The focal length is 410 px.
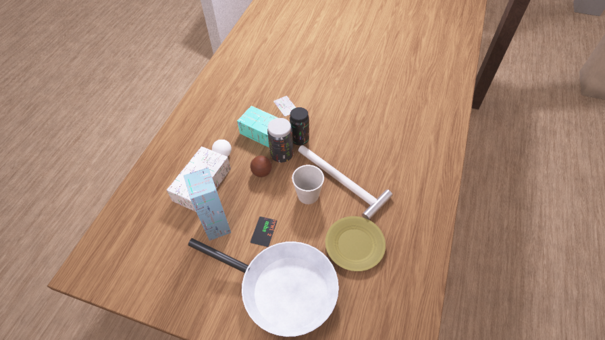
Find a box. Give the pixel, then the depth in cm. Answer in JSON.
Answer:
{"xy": [255, 125], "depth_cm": 130.1}

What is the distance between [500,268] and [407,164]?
0.781m

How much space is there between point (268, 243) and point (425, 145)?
1.963ft

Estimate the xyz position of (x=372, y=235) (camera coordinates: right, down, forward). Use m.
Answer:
(0.193, 0.182, 1.128)

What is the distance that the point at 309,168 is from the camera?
117.5 centimetres

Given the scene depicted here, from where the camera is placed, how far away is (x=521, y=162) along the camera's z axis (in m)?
2.018

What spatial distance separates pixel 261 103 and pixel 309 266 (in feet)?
2.070

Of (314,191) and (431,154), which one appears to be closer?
(314,191)

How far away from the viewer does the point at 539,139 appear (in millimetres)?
2101

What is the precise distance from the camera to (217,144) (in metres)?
1.263

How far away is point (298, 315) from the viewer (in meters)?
1.010

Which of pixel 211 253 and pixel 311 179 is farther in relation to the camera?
pixel 311 179

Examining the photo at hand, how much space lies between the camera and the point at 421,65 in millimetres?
1547

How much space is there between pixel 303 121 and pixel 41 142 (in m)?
1.657

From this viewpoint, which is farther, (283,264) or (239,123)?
(239,123)

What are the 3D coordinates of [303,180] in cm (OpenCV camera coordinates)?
(0.3, 3.1, 120.8)

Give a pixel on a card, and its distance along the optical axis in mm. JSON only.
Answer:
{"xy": [284, 105], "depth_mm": 1436}

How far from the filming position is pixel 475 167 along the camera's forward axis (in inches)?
79.00

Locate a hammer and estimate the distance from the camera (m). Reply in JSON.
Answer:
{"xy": [350, 184], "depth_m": 1.210}

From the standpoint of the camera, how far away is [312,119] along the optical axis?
1.396 meters
